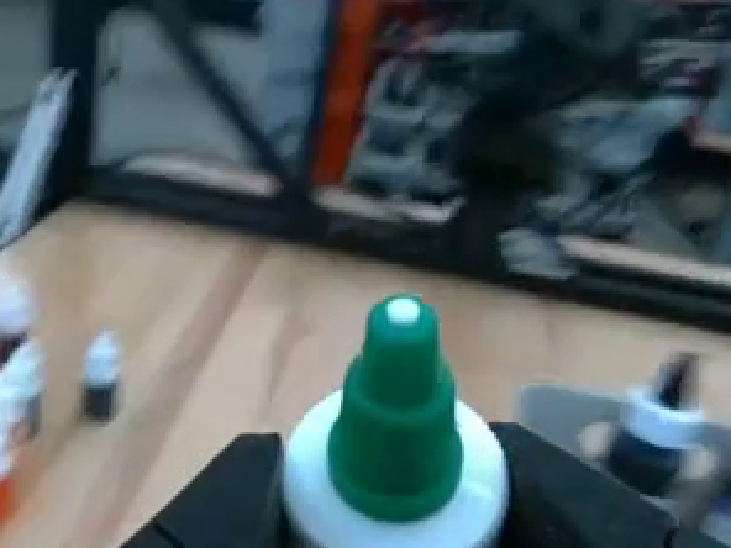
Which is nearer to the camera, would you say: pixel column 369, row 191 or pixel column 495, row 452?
Pixel column 495, row 452

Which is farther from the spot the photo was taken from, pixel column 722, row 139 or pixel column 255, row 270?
Pixel column 722, row 139

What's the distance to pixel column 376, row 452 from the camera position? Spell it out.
Eight centimetres

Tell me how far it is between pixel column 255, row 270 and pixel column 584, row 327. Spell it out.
Twenty-seven centimetres

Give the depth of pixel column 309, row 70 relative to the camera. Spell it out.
Two hundred fifty-eight centimetres

